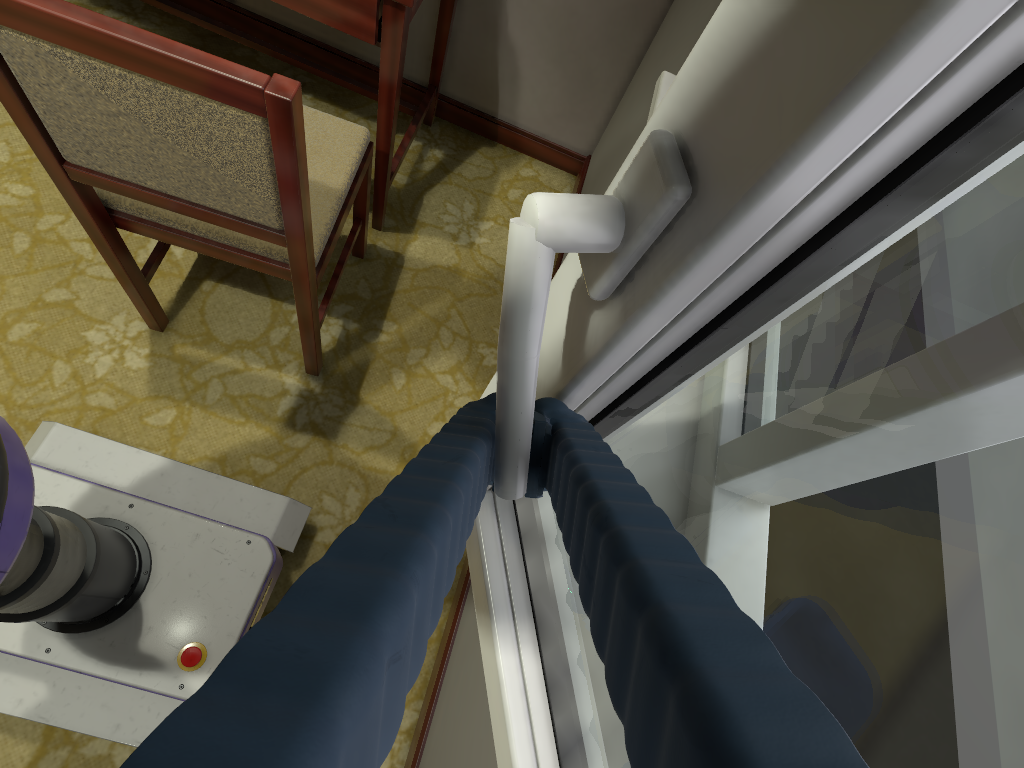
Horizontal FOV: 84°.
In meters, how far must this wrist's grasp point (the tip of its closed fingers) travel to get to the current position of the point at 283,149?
0.687

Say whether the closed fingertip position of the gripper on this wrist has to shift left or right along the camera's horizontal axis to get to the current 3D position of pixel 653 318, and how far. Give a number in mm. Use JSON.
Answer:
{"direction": "right", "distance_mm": 50}

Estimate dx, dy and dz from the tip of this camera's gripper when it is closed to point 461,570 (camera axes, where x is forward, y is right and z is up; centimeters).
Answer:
(112.3, -13.2, -43.7)

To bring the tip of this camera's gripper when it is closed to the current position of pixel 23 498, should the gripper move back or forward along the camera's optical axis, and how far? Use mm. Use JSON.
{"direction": "forward", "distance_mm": 241}

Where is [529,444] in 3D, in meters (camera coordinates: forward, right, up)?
(0.244, 0.007, -0.026)

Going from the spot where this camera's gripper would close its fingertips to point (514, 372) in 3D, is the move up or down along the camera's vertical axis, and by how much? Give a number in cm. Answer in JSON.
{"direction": "up", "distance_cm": 3.5}

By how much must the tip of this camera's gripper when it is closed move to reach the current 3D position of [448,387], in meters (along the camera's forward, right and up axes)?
(1.301, -0.184, 0.021)

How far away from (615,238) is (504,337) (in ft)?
0.179

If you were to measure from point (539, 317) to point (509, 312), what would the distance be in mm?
11

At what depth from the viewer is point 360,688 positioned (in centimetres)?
8.1

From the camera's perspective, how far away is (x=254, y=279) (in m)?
1.570

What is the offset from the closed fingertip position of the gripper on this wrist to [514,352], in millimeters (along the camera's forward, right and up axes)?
(-84, -4, 43)

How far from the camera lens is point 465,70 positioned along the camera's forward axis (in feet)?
5.918

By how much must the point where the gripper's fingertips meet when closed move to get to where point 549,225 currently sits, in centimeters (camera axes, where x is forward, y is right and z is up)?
(-10.7, 0.8, 8.5)

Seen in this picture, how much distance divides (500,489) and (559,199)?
0.125 metres

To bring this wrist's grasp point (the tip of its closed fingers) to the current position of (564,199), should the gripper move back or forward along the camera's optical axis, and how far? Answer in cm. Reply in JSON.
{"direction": "back", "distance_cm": 10.4}

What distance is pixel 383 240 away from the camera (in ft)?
5.667

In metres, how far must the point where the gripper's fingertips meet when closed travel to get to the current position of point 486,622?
0.253

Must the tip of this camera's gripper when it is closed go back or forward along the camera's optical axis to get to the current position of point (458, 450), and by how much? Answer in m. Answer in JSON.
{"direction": "back", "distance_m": 0.097}

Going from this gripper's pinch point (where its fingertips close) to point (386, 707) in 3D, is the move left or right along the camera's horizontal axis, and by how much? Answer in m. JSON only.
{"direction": "left", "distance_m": 0.027}
